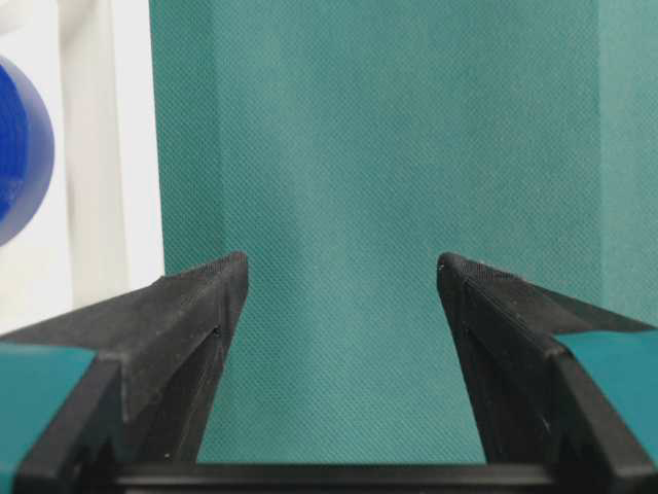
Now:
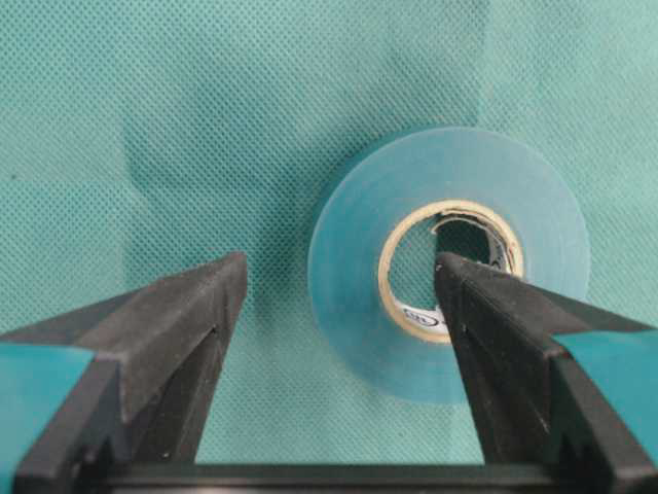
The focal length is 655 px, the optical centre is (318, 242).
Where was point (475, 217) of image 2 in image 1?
out of view
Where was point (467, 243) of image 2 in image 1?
out of view
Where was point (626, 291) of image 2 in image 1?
out of view
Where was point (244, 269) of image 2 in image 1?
moved
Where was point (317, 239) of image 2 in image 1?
out of view
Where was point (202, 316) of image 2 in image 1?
on the gripper
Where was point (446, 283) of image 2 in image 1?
on the gripper
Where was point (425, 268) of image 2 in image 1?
out of view
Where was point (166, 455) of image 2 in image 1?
on the gripper
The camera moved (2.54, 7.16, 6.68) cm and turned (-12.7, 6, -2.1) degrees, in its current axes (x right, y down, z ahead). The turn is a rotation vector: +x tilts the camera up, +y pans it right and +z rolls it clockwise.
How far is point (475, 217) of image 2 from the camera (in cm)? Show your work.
Same point in image 1: out of view, so can't triangulate
Estimated depth ≈ 16.4 cm
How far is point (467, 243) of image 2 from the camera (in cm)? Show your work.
Same point in image 1: out of view, so can't triangulate
Estimated depth ≈ 17.7 cm
